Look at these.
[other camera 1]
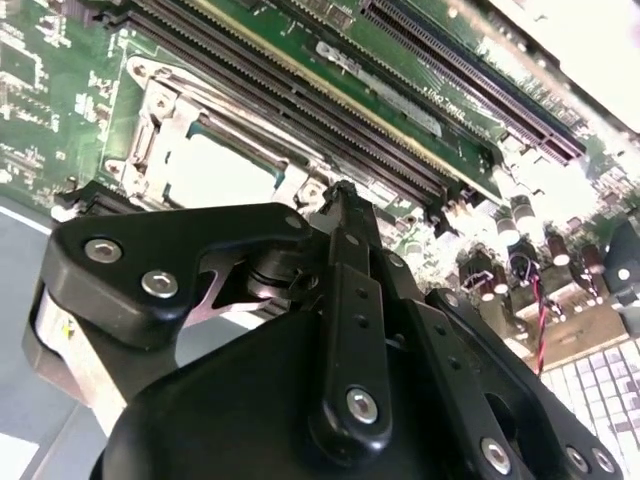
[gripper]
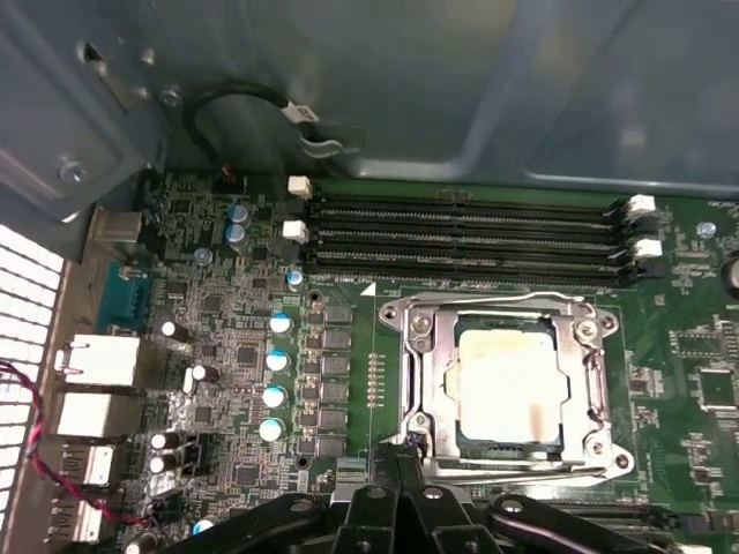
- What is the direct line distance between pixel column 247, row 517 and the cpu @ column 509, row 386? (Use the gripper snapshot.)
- Approximately 11.9 cm
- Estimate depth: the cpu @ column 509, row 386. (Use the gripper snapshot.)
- Approximately 18.1 cm
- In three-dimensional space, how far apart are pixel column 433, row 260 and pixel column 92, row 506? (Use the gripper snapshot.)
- Approximately 15.2 cm
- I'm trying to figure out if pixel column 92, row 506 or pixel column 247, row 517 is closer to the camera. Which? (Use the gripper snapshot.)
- Pixel column 247, row 517
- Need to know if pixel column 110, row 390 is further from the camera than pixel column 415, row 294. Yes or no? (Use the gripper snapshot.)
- No
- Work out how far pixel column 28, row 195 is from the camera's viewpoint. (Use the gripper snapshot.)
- Approximately 13.5 cm
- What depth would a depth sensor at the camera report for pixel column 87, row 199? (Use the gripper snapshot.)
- Approximately 15.1 cm
